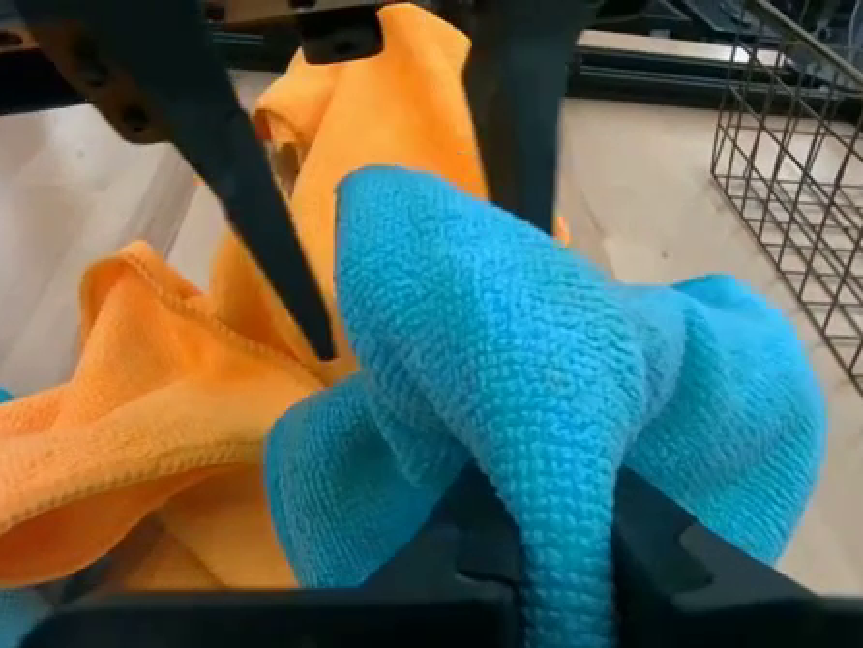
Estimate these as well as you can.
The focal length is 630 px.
Q1. hey which is nearer the gripper tips, the blue towel near <554, 374> or the orange towel near <120, 451>?
A1. Nearer: the blue towel

